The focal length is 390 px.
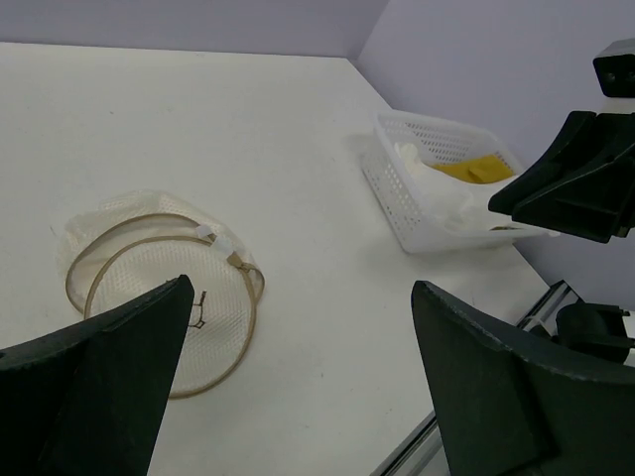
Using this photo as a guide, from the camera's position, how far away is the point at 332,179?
0.65m

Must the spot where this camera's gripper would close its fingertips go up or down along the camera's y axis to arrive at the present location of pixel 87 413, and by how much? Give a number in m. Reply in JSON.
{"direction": "down", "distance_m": 0.020}

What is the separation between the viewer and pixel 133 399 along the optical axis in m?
0.10

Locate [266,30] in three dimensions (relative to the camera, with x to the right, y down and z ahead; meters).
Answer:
(-0.097, -0.411, 0.753)

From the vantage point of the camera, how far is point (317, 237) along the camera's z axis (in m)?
0.56

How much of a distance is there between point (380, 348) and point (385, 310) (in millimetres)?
59

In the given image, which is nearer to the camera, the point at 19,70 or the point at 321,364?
the point at 321,364

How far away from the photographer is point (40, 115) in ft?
1.56

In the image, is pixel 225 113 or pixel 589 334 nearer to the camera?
pixel 589 334

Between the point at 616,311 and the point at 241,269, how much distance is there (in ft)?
1.55

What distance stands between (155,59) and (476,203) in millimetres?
619

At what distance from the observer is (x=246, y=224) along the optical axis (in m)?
0.52

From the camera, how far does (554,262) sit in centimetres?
79.6

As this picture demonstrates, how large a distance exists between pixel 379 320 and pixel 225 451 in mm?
254

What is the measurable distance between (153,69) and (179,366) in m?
0.48

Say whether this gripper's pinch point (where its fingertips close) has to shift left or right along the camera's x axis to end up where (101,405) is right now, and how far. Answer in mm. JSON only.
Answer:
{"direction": "left", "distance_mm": 43}

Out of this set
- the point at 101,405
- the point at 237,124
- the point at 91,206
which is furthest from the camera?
the point at 237,124

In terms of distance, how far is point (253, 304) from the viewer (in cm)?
42.8

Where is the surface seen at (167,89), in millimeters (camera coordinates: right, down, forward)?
(-233, -236, 604)

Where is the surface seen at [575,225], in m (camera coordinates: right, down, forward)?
(0.210, -0.012, 0.310)

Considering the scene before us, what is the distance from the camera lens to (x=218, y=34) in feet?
2.29

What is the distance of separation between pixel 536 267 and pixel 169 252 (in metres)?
0.76

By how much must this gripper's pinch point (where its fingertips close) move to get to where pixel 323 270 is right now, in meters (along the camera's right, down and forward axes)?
(0.017, 0.023, 0.383)

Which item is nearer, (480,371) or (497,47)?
(480,371)

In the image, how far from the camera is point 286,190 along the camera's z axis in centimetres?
59.1

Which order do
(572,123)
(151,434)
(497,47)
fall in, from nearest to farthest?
(151,434) → (572,123) → (497,47)

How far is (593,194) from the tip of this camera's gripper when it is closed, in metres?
0.28
